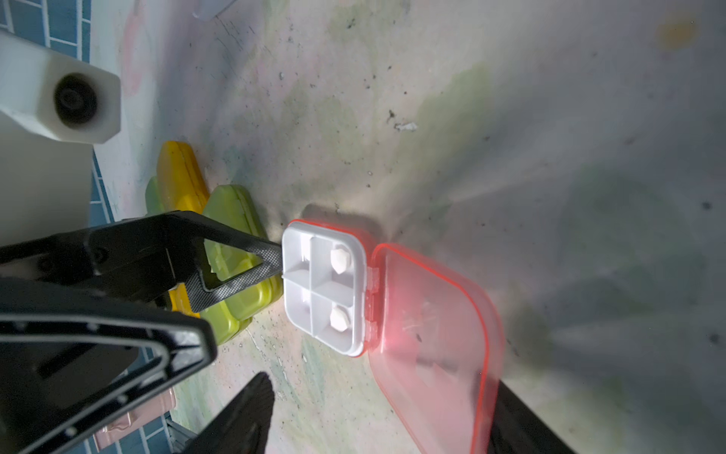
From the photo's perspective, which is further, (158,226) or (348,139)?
(158,226)

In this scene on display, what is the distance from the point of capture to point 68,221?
0.379 feet

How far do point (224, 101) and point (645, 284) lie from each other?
0.267m

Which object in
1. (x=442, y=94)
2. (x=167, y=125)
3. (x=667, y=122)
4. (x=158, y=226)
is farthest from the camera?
(x=167, y=125)

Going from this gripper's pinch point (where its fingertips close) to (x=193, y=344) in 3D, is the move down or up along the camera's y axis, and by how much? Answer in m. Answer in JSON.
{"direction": "up", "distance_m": 0.018}

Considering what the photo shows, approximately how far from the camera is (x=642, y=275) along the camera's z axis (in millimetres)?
77

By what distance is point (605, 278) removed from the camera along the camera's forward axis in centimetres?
8.3

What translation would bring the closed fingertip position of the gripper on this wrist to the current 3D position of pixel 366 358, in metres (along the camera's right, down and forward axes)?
(0.000, 0.021, 0.062)

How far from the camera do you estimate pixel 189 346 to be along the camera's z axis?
0.263 feet

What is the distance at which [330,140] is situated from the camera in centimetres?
14.5

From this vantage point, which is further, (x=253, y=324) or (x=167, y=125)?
(x=167, y=125)

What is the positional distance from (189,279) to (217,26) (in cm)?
18.1

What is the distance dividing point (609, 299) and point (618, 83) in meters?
0.062

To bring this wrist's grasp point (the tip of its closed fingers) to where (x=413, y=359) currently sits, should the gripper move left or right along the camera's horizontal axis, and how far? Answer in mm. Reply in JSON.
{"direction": "right", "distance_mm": 24}

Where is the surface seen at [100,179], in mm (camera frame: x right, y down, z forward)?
(-671, -128, 646)

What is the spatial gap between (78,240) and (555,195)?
0.656 ft

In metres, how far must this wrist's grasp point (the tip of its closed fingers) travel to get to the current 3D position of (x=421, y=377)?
0.049

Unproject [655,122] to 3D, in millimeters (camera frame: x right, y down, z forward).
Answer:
(81, -29, 71)

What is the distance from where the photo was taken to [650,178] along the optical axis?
0.073 metres

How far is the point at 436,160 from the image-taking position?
0.361 ft

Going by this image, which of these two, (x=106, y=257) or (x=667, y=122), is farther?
(x=106, y=257)

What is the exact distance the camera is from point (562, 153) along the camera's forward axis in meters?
0.084

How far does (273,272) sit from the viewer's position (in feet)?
0.562

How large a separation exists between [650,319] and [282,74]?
201 mm

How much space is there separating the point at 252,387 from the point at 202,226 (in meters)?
0.114

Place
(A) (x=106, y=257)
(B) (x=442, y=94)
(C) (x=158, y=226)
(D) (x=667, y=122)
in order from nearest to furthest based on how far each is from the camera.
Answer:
(D) (x=667, y=122) < (B) (x=442, y=94) < (A) (x=106, y=257) < (C) (x=158, y=226)

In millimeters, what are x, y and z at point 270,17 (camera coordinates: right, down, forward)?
(-59, -126, 160)
